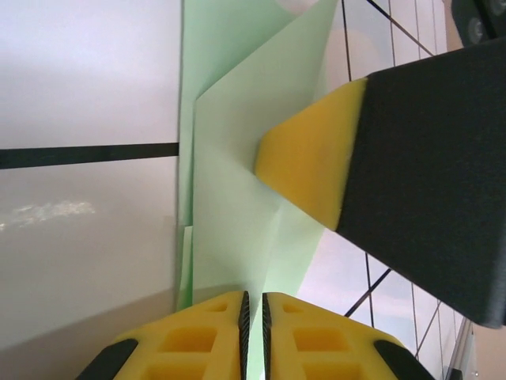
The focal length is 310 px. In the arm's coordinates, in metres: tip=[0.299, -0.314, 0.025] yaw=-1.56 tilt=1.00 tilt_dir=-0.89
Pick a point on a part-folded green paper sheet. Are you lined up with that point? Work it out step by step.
Part-folded green paper sheet: pixel (254, 55)
Where the gripper would land, going straight down: (217, 297)
Gap right in the picture ≈ 0.013 m
Gap up in the picture ≈ 0.088 m
Picture right, in the arm's axes = (cos(yaw), sin(yaw)) = (cos(-1.56), sin(-1.56)) = (0.011, -1.000)
Picture up, in the arm's axes = (-sin(yaw), cos(yaw)) = (1.000, 0.011)
Move = gap right × picture right + gap up × picture up = 0.013 × (0.011, -1.000) + 0.088 × (1.000, 0.011) = (0.088, -0.012) m
Goal = tip + move = (0.299, -0.314) + (0.088, -0.012) = (0.387, -0.326) m
Distance to move = √(0.088² + (-0.012)²) = 0.089 m
Lined up (within 0.02 m)? 0.089 ≥ 0.02, so no
